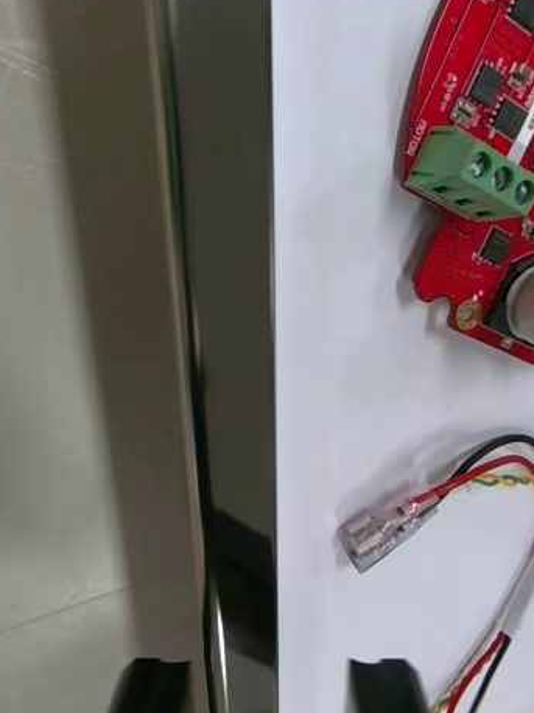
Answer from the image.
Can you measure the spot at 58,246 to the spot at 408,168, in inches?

Approximately 2.4 in

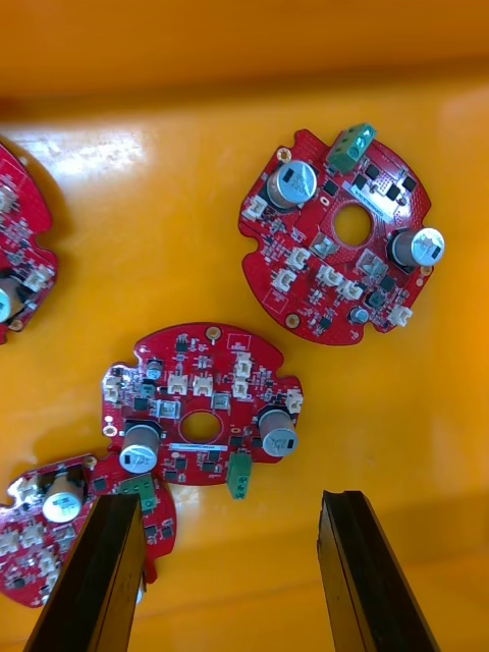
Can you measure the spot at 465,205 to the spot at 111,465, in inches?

Approximately 8.1 in

